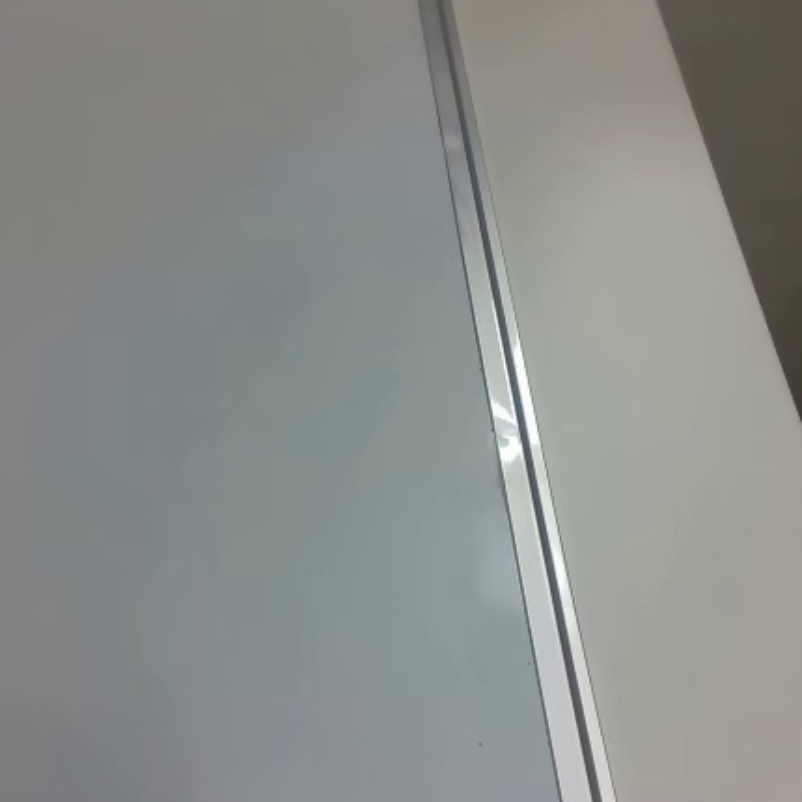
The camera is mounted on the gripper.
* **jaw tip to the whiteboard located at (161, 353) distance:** 13.4 in
